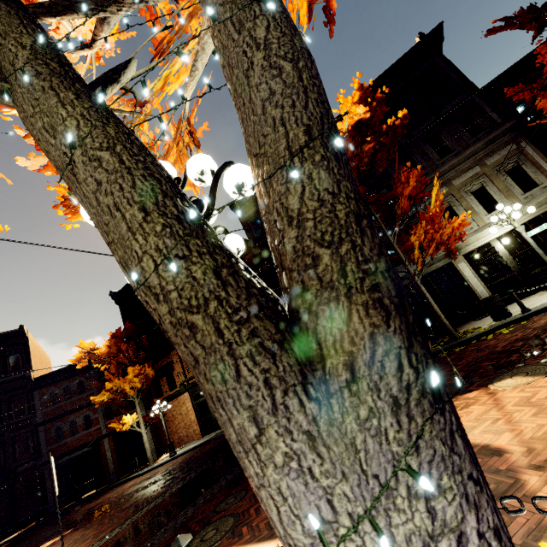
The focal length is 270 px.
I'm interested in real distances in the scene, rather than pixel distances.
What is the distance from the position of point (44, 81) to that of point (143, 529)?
9041 millimetres

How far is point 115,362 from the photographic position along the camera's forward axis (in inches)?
801

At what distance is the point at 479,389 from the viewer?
17.1 ft

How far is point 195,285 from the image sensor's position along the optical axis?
0.75m

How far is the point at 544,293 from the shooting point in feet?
37.2

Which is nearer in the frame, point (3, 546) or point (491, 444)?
point (491, 444)

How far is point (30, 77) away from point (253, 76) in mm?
962

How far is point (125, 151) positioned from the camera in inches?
38.4

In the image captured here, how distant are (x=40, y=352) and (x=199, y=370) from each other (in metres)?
36.1

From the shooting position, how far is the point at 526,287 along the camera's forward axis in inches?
491

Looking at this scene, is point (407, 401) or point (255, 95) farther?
point (255, 95)

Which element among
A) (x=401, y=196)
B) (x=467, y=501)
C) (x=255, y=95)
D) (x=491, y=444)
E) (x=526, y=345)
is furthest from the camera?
(x=401, y=196)

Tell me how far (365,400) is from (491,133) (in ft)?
59.2

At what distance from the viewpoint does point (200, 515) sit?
223 inches

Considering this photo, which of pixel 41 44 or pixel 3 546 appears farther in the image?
pixel 3 546

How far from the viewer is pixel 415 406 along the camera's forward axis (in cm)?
58

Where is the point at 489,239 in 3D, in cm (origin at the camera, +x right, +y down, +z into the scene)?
(1040, -163, 1318)

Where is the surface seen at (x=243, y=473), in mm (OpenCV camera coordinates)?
(-792, 5233, 7141)

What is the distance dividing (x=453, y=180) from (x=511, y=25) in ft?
19.8

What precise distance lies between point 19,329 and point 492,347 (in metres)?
32.0

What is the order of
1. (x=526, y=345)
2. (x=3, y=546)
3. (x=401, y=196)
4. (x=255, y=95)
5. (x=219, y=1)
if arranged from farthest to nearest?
(x=3, y=546)
(x=401, y=196)
(x=526, y=345)
(x=219, y=1)
(x=255, y=95)

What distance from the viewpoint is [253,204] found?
20.7 meters

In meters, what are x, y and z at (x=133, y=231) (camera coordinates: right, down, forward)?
(-0.43, -0.13, 0.85)
